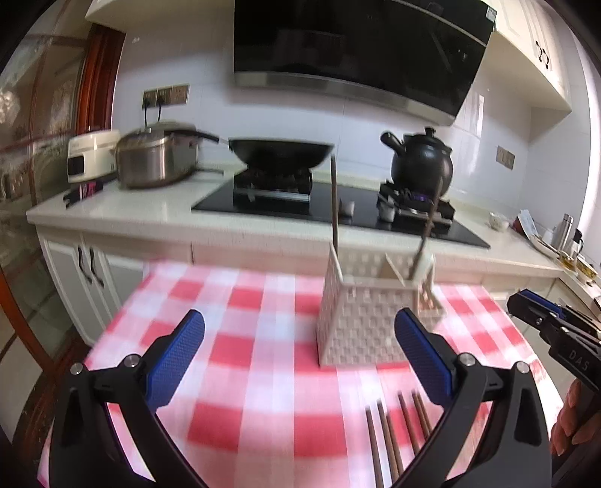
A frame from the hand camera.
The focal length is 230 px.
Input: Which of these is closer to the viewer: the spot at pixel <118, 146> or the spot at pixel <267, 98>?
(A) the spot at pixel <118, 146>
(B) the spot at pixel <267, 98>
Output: A
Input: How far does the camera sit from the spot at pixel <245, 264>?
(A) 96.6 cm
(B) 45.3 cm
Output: B
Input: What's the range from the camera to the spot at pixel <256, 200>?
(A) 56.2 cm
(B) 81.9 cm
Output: A
